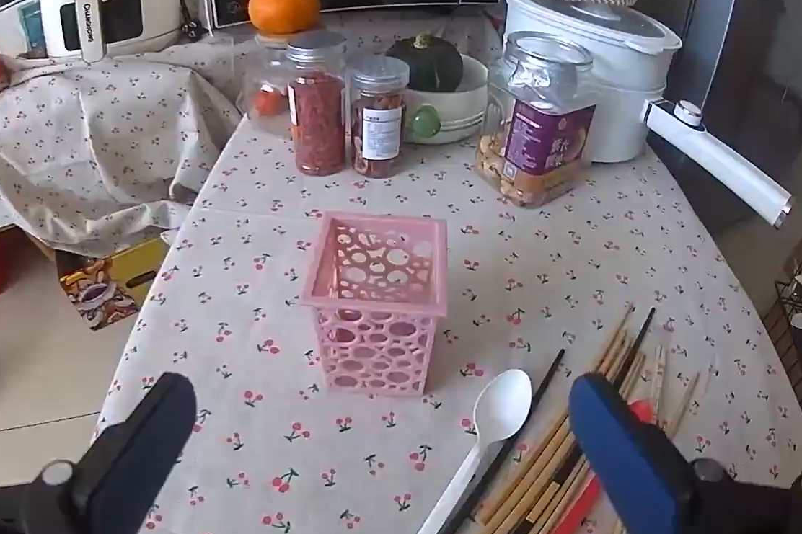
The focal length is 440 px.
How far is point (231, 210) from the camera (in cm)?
42.6
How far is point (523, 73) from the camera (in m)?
0.372
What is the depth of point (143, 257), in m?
0.656
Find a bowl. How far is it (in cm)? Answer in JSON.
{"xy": [457, 110], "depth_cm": 47.3}
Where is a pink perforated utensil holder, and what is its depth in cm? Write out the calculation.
Location: (377, 276)
Opposite edges: (369, 391), (378, 216)
Apparent span = √((378 - 369)² + (391 - 216)²) = 175 px
Real span ≈ 11.6 cm
Depth = focal length · real span / apparent span = 440 · 11.6 / 175 = 29.2 cm
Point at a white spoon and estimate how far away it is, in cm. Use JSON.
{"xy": [505, 399], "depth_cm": 28.3}
